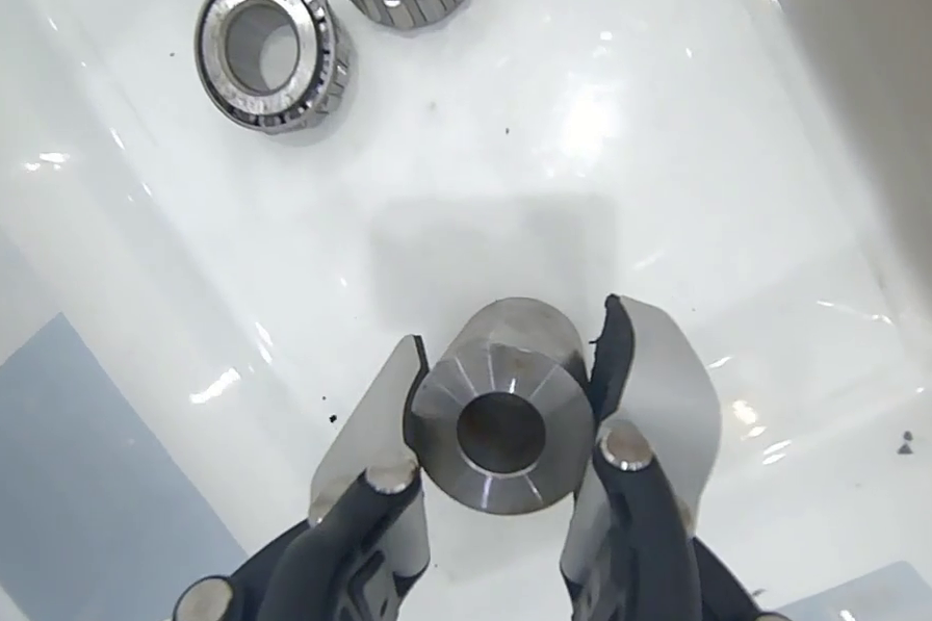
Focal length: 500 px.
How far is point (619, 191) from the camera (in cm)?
12.8
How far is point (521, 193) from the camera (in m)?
0.13
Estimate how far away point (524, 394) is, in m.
0.10
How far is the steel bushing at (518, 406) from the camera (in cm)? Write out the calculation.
Real size ≈ 3.6 cm
Opposite edges: (409, 406), (589, 406)
Size in pixels = 589 - 409 = 180 px
Distance = focal length · real size / size in pixels = 500 · 3.6 / 180 = 10.0 cm
